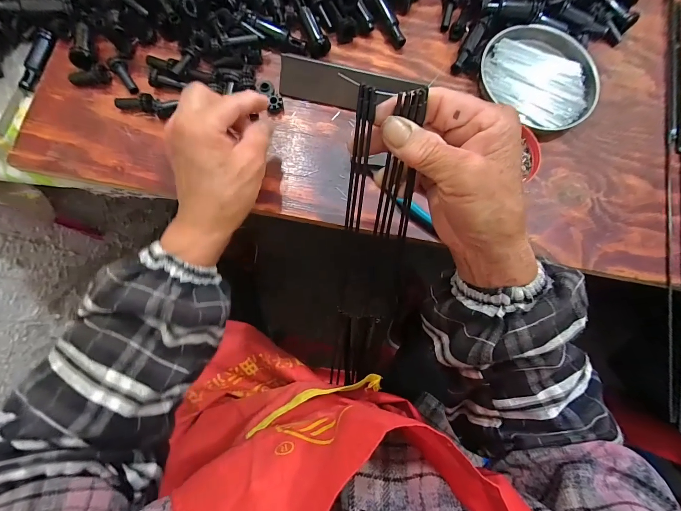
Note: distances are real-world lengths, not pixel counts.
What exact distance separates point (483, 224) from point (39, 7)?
1.593 feet

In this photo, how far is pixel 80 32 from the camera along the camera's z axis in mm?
328

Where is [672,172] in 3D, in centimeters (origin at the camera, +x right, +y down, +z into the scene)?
(38.7, -9.7, 36.4)

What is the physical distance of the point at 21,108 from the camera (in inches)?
13.12

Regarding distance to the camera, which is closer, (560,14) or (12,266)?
(560,14)

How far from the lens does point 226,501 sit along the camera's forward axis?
17.7cm

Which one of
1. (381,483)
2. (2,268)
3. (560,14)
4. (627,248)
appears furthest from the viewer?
(2,268)

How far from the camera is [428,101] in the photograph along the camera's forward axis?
0.192 meters

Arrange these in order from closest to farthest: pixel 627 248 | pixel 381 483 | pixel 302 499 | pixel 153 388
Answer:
pixel 302 499 < pixel 381 483 < pixel 153 388 < pixel 627 248

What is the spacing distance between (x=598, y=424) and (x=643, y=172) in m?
0.304

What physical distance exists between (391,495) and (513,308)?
145mm

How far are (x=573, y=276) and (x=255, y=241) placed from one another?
0.770m

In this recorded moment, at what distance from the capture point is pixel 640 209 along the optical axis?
34.8cm

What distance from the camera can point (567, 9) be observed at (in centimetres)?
38.3

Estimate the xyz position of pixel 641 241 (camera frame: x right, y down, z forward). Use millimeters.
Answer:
(330, -15, 342)

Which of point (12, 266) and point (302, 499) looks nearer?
point (302, 499)

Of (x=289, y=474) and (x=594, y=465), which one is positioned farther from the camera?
(x=594, y=465)

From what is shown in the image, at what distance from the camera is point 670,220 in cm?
34.9

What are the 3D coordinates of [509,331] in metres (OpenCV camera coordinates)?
(0.112, 0.051, 0.207)

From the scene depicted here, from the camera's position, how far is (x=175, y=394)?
0.250 m

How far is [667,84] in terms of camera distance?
393 mm

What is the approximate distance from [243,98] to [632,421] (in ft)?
3.749
